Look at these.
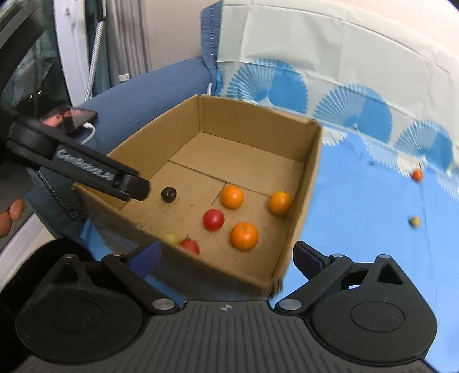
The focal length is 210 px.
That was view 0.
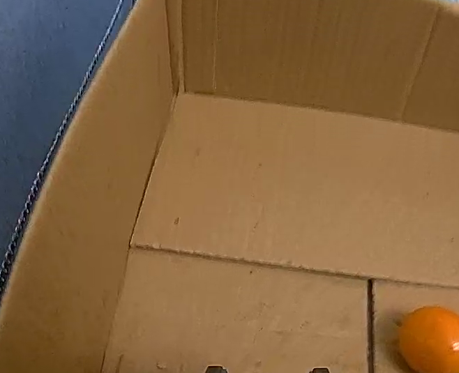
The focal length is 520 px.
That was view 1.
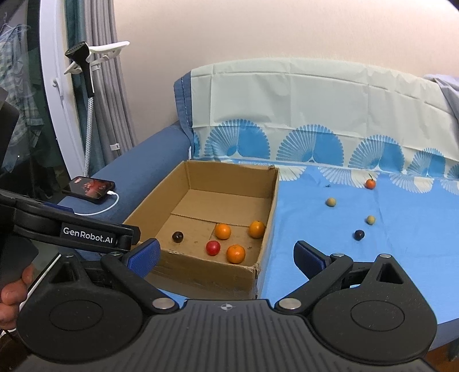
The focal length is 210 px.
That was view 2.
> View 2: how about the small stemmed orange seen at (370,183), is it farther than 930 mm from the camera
no
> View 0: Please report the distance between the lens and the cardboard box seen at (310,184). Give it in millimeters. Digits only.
255
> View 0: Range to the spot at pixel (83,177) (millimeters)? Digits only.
106
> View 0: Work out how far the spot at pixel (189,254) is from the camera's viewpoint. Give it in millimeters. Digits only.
182
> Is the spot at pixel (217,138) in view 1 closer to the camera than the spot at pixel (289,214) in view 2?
yes
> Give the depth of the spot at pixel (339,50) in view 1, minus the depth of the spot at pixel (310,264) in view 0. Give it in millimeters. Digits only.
212
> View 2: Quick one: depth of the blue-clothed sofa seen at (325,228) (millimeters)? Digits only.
519
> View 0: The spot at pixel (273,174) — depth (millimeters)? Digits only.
414
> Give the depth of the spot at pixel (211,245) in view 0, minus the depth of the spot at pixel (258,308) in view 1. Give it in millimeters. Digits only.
40
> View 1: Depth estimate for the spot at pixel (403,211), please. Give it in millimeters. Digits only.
302
